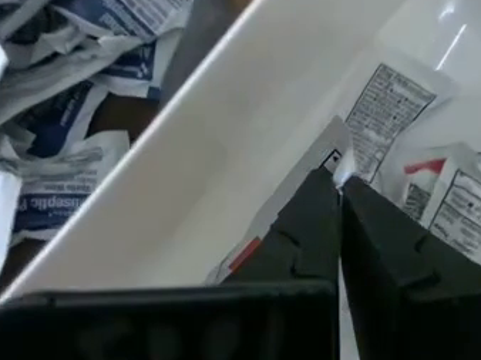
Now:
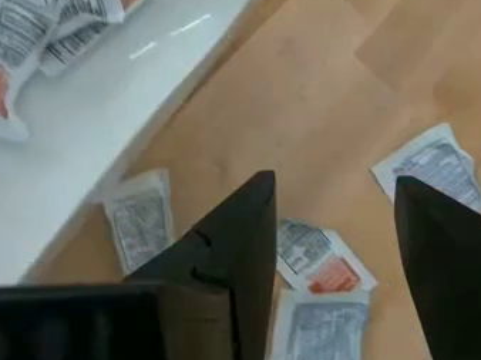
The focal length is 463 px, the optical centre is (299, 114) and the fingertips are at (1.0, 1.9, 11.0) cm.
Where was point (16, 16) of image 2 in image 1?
[472, 199]
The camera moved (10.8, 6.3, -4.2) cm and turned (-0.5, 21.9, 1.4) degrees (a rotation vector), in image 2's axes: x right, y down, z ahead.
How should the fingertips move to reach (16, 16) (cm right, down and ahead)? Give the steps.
Match in image 1: (472, 199)
Lens distortion: small
Without the rotation = (472, 199) rotated by (0.5, -21.9, -1.4) degrees = (289, 188)
Parallax in x = 289 − 16 = 273 px
Pixels from centre = 289 − 299 = -10 px
Depth = (focal length × move right − pixels from centre × move ahead) ÷ parallax = (463 × 10.8 − (-10) × (-4.2)) ÷ 273 = (5000.4 − 42) ÷ 273 = 4958.4 ÷ 273 = 18.2 cm
Right of the camera ≈ -11.3 cm
Down from the camera ≈ -3.9 cm
Offset = (right, down, depth) − fingertips = (-11.3, -3.9, 18.2) − (1.0, 1.9, 11.0) = (-12.3, -5.8, 7.2) cm
Is that point where the fingertips would close? no
